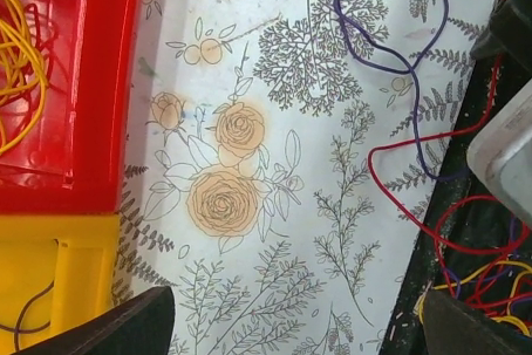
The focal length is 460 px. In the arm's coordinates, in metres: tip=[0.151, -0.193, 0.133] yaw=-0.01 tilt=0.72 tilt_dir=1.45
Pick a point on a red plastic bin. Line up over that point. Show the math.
Red plastic bin: pixel (81, 8)
Where the gripper would land: (282, 242)
Offset right in the image ≈ -0.086 m
Offset up in the image ≈ 0.109 m
Image right, in the arm's axes = (cos(yaw), sin(yaw)) = (cos(-0.01), sin(-0.01)) = (1.000, -0.010)
Image up, in the arm's axes = (-sin(yaw), cos(yaw)) = (0.010, 1.000)
Move = offset right * image right + offset up * image up = -0.086 * (1.000, -0.010) + 0.109 * (0.010, 1.000) = (-0.085, 0.110) m
Target = tip + move = (0.151, -0.193) + (-0.085, 0.110) = (0.066, -0.083) m
Distance to move = sqrt((-0.085)^2 + 0.110^2) = 0.139 m
Lined up to begin with (within 0.02 m)? 0.139 >= 0.02, so no
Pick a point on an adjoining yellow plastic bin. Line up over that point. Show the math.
Adjoining yellow plastic bin: pixel (8, 260)
Where the gripper would land: (282, 242)
Offset right in the image ≈ -0.150 m
Offset up in the image ≈ -0.007 m
Image right, in the arm's axes = (cos(yaw), sin(yaw)) = (cos(-0.01), sin(-0.01)) = (1.000, -0.010)
Image up, in the arm's axes = (-sin(yaw), cos(yaw)) = (0.010, 1.000)
Move = offset right * image right + offset up * image up = -0.150 * (1.000, -0.010) + (-0.007) * (0.010, 1.000) = (-0.150, -0.005) m
Target = tip + move = (0.151, -0.193) + (-0.150, -0.005) = (0.001, -0.198) m
Distance to move = sqrt((-0.150)^2 + (-0.005)^2) = 0.150 m
Lined up to begin with (within 0.02 m)? 0.150 >= 0.02, so no
